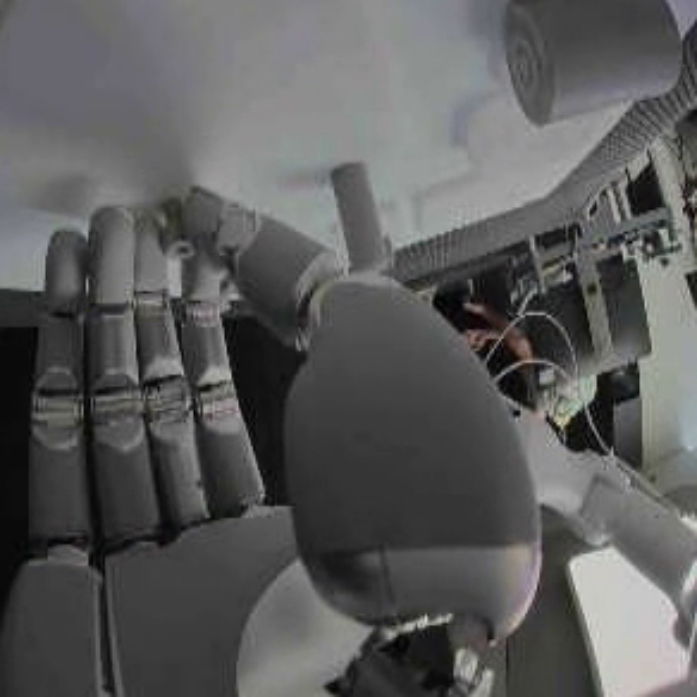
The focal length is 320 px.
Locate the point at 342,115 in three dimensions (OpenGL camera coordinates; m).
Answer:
(0.001, 0.069, -0.108)

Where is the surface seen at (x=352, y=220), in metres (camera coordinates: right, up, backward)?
(0.002, 0.040, -0.123)

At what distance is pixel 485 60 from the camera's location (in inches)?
3.96

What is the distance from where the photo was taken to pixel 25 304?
163mm

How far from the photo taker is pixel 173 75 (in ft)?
0.202

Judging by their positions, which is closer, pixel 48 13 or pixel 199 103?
pixel 48 13

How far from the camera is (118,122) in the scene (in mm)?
65

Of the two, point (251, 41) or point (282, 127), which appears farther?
point (282, 127)

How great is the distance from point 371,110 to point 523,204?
30.5cm

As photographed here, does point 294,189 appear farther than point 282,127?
Yes

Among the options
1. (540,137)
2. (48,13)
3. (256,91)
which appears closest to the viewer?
(48,13)

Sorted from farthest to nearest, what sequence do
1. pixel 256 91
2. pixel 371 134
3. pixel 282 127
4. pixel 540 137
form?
pixel 540 137 > pixel 371 134 > pixel 282 127 > pixel 256 91

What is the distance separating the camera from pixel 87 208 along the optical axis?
89 mm

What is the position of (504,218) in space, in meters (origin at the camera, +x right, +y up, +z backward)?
(0.218, 0.135, -0.407)

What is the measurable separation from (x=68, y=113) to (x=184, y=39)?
36 millimetres

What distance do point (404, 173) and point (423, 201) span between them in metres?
0.062

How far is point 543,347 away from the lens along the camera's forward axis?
119.8 cm

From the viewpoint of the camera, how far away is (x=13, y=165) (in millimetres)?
52

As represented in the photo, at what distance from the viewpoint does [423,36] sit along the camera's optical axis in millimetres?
83

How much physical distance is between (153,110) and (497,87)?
137mm

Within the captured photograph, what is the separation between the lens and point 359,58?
8.4 cm

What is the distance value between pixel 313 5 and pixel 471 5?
0.051m
